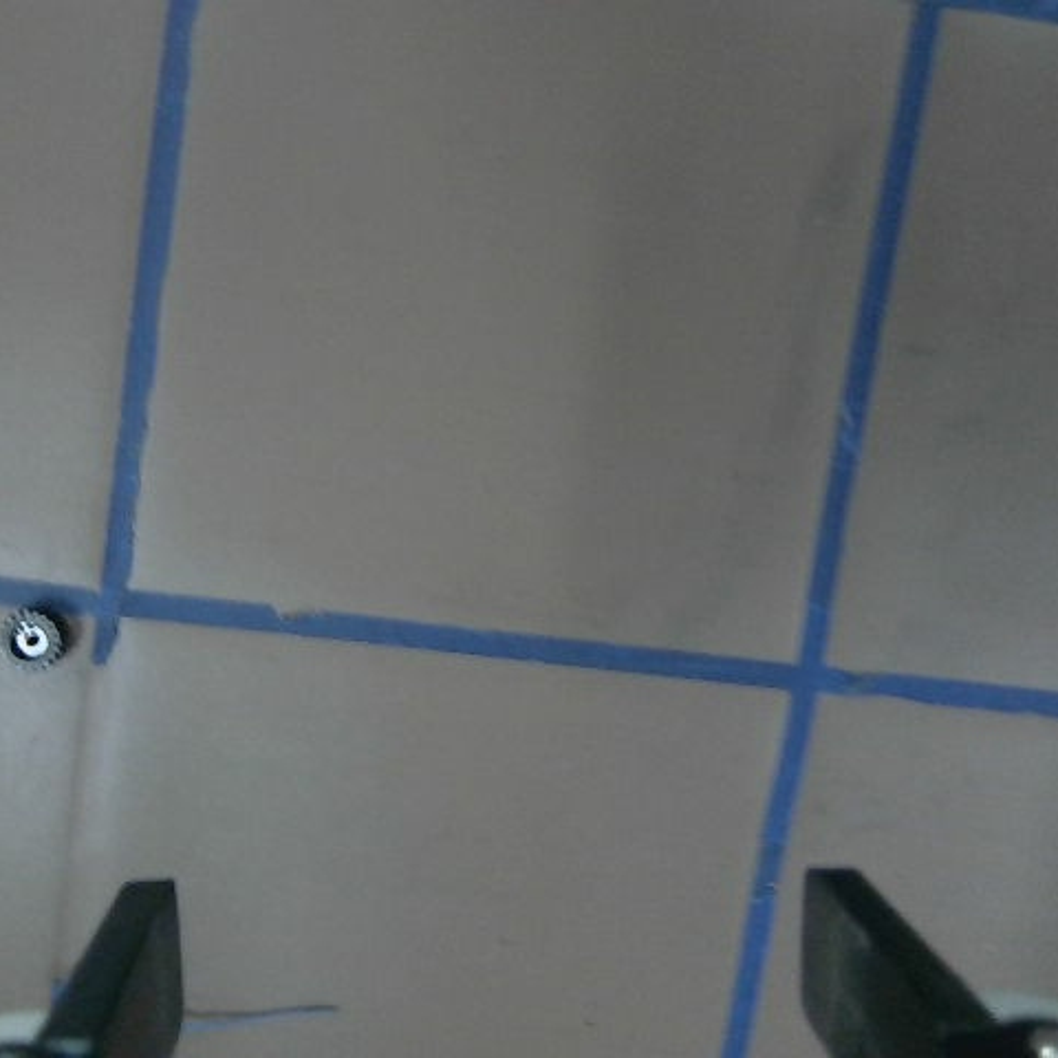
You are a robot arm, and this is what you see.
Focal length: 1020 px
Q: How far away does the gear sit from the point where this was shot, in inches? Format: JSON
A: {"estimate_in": 13.7}
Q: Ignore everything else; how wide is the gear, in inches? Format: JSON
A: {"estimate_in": 0.8}
